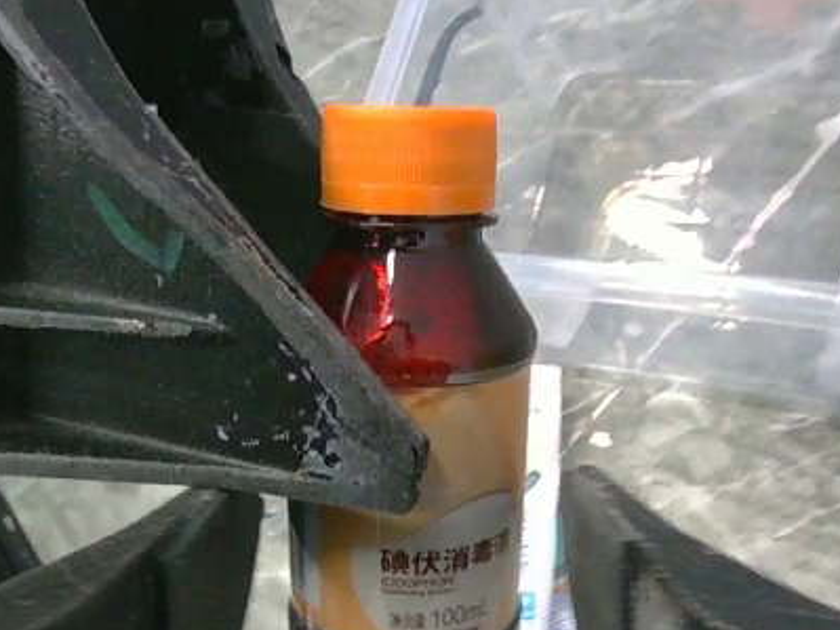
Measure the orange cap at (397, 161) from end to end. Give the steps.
True span ≈ 2.7 cm
Opposite edges: (323, 161), (495, 161)
Apparent span = 495 - 323 = 172 px
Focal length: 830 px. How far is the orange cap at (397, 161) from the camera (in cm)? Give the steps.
Distance = focal length * true span / apparent span = 830 * 2.7 / 172 = 13.0 cm
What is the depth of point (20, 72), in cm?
11.3
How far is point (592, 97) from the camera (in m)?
0.40
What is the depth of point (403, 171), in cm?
12.4
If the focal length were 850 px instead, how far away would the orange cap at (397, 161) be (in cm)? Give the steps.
Distance = focal length * true span / apparent span = 850 * 2.7 / 172 = 13.3 cm
